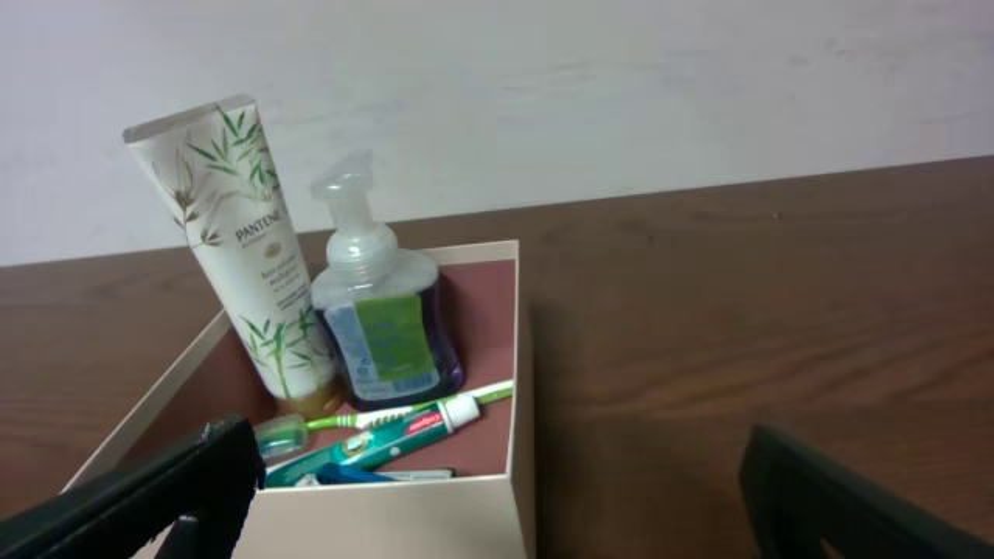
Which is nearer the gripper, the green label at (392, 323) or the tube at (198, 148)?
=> green label
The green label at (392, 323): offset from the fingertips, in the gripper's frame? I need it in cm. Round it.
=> left by 6; down by 8; forward by 19
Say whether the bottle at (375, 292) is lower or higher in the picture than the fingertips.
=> higher
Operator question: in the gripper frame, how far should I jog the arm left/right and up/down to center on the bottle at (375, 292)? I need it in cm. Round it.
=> left by 7; down by 6
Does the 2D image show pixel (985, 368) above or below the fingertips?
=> above
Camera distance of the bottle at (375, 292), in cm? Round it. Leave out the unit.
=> 29
